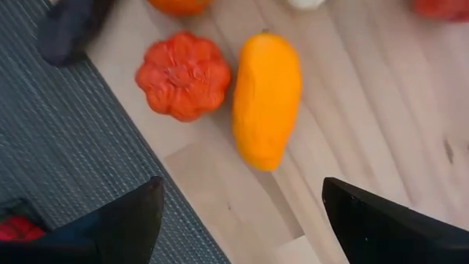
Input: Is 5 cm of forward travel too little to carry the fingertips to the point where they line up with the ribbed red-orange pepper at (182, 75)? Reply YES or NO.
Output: YES
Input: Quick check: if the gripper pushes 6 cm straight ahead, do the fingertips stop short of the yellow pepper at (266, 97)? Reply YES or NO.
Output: YES
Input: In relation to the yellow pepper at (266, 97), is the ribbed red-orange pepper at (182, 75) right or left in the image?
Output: left
